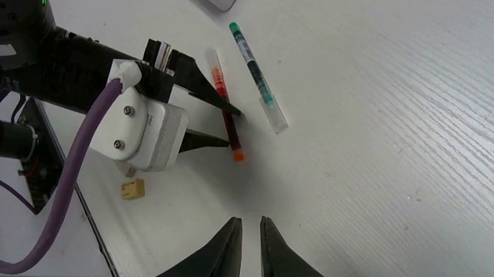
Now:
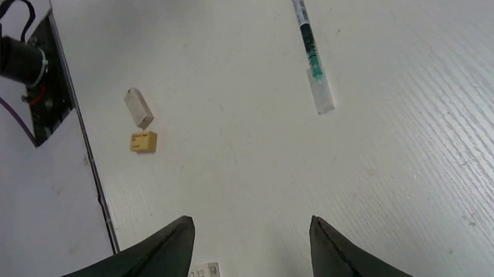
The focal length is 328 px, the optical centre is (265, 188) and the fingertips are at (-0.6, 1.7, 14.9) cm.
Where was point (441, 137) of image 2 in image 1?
[379, 132]
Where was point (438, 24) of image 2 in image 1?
[356, 41]
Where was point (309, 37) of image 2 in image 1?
[256, 71]
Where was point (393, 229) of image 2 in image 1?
[356, 219]
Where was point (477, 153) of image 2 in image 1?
[409, 139]
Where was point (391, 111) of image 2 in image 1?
[334, 120]
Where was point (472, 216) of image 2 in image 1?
[417, 193]
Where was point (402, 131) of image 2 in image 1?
[347, 134]
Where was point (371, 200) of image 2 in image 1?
[334, 198]
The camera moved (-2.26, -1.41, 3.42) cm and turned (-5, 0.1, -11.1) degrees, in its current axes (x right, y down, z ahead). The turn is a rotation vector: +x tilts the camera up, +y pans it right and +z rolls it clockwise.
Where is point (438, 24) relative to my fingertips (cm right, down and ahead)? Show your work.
Same point in image 1: (356, 41)
Lens distortion: small
Without the rotation = (356, 41) rotated by (5, -0.1, 11.1) degrees = (390, 27)
Disparity in x = 390 − 438 = -48 px
Pixels from centre = 390 − 265 = 125 px
Depth = (focal length × move right − pixels from centre × move ahead) ÷ disparity = (328 × (-2.26) − 125 × 3.42) ÷ (-48) = (-741.28 − 427.5) ÷ (-48) = -1168.78 ÷ (-48) = 24.3 cm
Right of the camera ≈ 13.0 cm
Down from the camera ≈ -12.3 cm
From the fingertips = (right, down, depth) − fingertips = (13.0, -12.3, 24.3) − (-0.6, 1.7, 14.9) = (13.6, -14.0, 9.4) cm
Between the fingers? no
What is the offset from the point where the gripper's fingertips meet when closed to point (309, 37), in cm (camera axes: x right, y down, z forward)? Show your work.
Same point in image 1: (256, 71)
Lens distortion: small
Without the rotation = (256, 71) rotated by (5, -0.1, 11.1) degrees = (281, 38)
Disparity in x = 281 − 309 = -28 px
Pixels from centre = 281 − 265 = 16 px
Depth = (focal length × move right − pixels from centre × move ahead) ÷ disparity = (328 × (-2.26) − 16 × 3.42) ÷ (-28) = (-741.28 − 54.72) ÷ (-28) = -796 ÷ (-28) = 28.4 cm
Right of the camera ≈ 3.9 cm
Down from the camera ≈ -13.3 cm
From the fingertips = (right, down, depth) − fingertips = (3.9, -13.3, 28.4) − (-0.6, 1.7, 14.9) = (4.5, -15.0, 13.5) cm
Between the fingers? no
